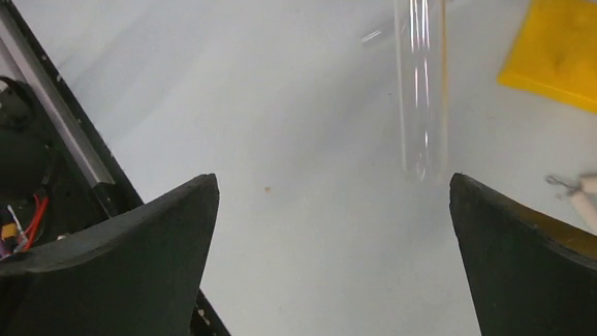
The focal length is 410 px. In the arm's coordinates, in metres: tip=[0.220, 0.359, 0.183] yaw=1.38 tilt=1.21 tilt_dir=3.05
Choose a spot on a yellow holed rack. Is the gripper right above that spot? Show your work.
Yellow holed rack: pixel (586, 54)
Spot straight below the gripper: (388, 227)
Gap right in the picture ≈ 0.146 m
Gap up in the picture ≈ 0.113 m
Picture right, in the arm's axes = (cos(yaw), sin(yaw)) = (cos(1.38), sin(1.38)) = (0.190, 0.982)
Picture up, in the arm's axes = (-sin(yaw), cos(yaw)) = (-0.982, 0.190)
Move = gap right * picture right + gap up * picture up = 0.146 * (0.190, 0.982) + 0.113 * (-0.982, 0.190) = (-0.083, 0.165) m
Target = tip + move = (0.220, 0.359) + (-0.083, 0.165) = (0.137, 0.524) m
Length of the move = sqrt((-0.083)^2 + 0.165^2) = 0.185 m
Lined up (within 0.02 m)? 0.185 >= 0.02, so no
